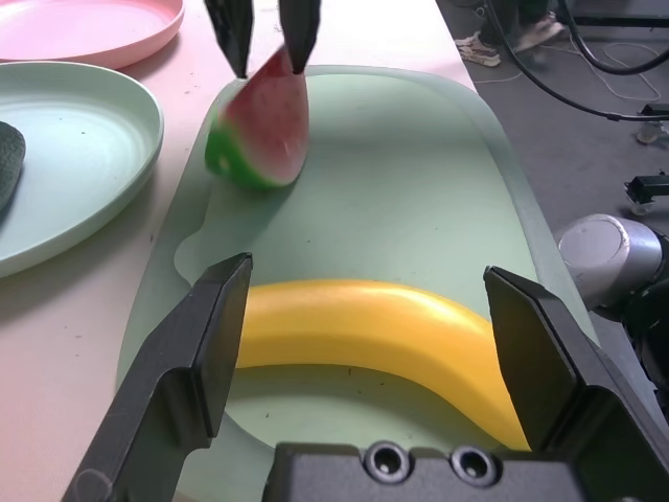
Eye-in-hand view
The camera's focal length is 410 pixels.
From the camera, how far is the point at (134, 33) in cm? No need to be exact. Number only.
=> 37
the point at (407, 187) or the point at (344, 337) nearer to camera
=> point at (344, 337)
I want to know how far the point at (620, 292) is from the point at (134, 33). Answer in cm. No need to be exact. Number only.
=> 52
